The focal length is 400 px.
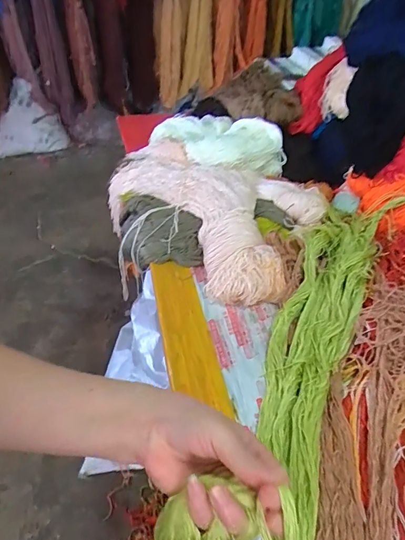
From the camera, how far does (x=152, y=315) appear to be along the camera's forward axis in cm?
85.7

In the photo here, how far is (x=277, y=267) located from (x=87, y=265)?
1.09 metres

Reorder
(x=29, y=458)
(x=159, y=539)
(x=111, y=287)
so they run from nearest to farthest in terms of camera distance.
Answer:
(x=159, y=539), (x=29, y=458), (x=111, y=287)

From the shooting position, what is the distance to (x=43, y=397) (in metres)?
0.33

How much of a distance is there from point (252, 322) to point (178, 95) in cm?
227.5

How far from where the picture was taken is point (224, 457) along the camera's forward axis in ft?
0.94

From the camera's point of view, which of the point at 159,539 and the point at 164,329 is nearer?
the point at 159,539

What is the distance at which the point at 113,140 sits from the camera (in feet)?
7.10

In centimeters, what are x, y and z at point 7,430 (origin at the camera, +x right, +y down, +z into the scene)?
(-15.9, 13.0, 32.3)

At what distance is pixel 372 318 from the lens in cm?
48.4

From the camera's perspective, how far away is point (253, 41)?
2395mm

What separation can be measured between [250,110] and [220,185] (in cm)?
27.3

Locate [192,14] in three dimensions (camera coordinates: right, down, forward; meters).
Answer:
(-0.059, -1.466, 2.284)

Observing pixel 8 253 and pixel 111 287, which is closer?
pixel 111 287

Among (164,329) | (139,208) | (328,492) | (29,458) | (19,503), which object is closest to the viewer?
(328,492)

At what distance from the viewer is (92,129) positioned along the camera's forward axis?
2.21 meters

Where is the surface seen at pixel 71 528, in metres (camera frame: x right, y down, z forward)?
(-0.291, 0.575, 0.885)

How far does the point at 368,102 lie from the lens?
0.66 meters

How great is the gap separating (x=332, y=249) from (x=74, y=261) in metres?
1.15

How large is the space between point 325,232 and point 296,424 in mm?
293

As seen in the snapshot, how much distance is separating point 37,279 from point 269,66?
1096 mm

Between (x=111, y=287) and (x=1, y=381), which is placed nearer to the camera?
(x=1, y=381)

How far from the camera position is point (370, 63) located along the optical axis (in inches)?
24.78
